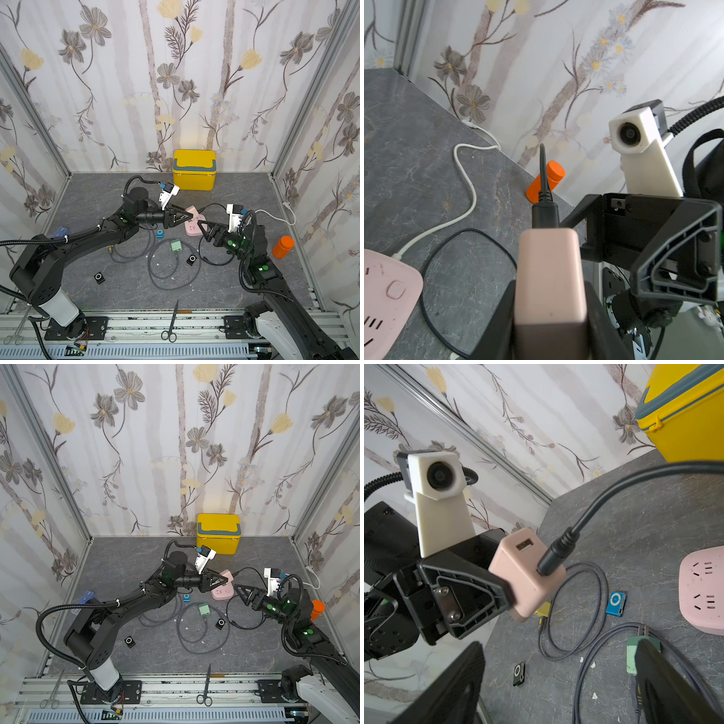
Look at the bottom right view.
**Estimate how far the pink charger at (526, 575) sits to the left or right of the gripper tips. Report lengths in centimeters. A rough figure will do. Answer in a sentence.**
The lateral offset of the pink charger at (526, 575) from the gripper fingertips is 2 cm left.

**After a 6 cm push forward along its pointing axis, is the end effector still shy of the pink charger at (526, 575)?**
No

